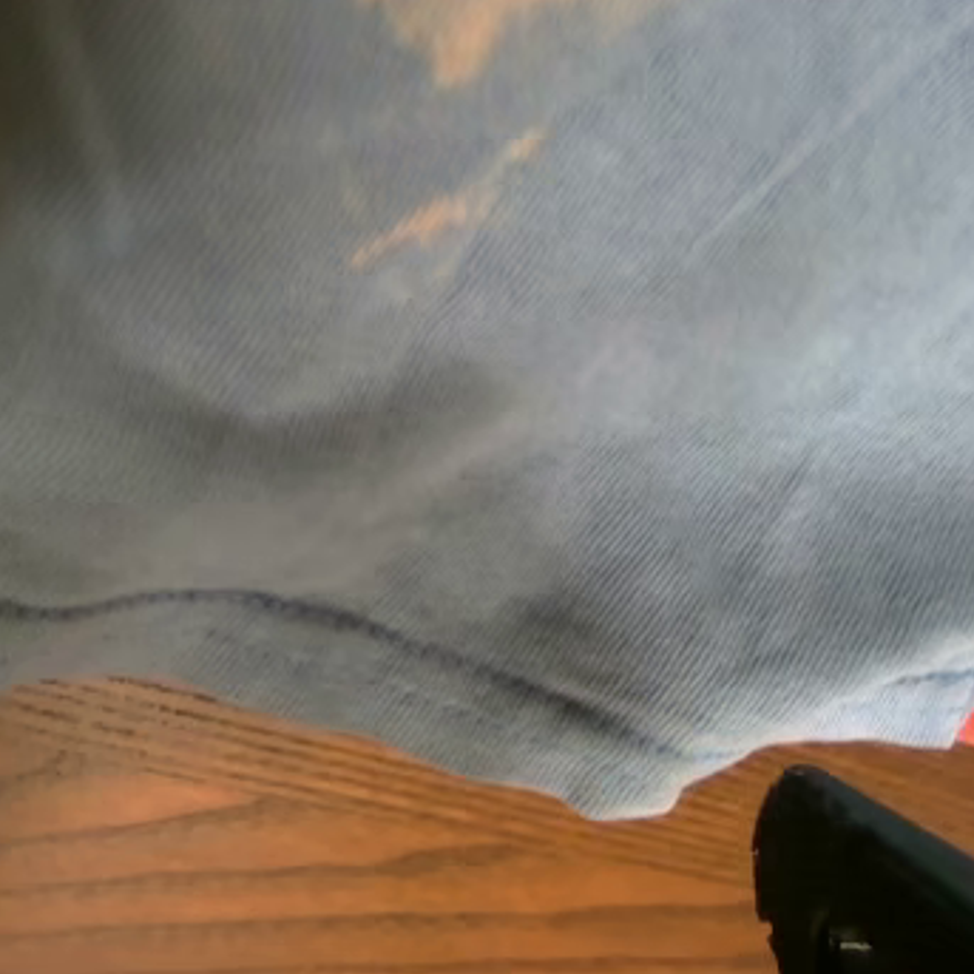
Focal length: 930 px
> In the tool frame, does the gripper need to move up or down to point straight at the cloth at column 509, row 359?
Up.
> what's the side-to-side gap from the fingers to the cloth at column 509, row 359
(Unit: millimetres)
17 millimetres right.
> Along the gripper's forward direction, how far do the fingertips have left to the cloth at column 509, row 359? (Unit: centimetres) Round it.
4 centimetres.
